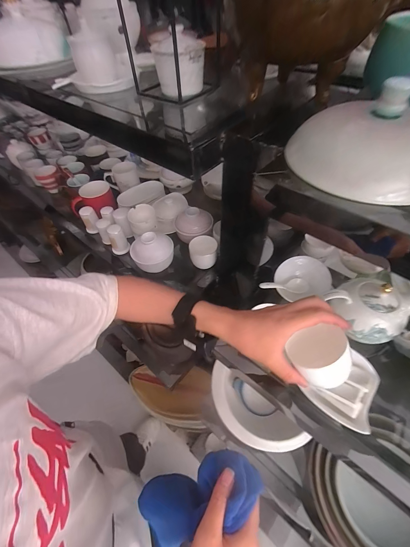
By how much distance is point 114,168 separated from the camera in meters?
0.798

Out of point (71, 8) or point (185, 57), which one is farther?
point (71, 8)

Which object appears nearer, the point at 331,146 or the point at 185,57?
the point at 331,146

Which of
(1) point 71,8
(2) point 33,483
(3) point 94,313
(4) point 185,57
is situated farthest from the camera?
(1) point 71,8

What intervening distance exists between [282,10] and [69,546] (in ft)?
2.186

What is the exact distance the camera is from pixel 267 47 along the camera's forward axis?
357 millimetres

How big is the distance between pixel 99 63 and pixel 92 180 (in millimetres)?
326

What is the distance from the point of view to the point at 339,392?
0.416 meters

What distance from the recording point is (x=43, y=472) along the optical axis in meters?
0.213

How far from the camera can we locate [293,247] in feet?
2.356

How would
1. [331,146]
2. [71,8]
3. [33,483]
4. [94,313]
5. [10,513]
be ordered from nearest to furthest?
[10,513] < [33,483] < [331,146] < [94,313] < [71,8]

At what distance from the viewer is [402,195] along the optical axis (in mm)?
272

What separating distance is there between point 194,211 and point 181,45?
320 millimetres

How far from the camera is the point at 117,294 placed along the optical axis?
375 millimetres

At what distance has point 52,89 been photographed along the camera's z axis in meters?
0.522

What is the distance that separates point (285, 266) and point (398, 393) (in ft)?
1.744

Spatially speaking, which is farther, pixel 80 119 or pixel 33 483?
pixel 80 119

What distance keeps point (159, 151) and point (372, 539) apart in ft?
3.110

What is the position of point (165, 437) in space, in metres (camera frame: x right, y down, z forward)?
(-0.189, 0.783, 1.166)

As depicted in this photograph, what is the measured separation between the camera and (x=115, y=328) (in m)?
0.897

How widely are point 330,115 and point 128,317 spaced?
395 millimetres

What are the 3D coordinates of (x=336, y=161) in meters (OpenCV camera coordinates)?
(0.158, -0.134, 0.293)

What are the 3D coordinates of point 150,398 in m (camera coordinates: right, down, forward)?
(-0.252, 0.578, 1.127)
